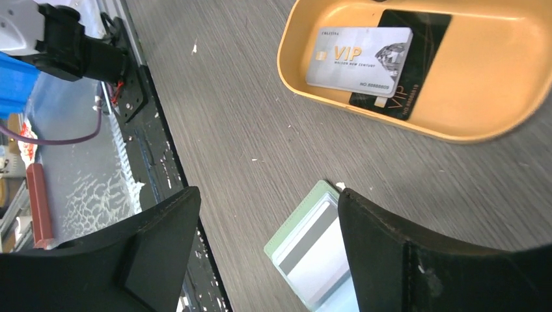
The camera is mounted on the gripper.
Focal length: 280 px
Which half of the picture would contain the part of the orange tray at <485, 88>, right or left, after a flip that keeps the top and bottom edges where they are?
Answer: left
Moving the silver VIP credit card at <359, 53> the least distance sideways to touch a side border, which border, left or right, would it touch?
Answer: right
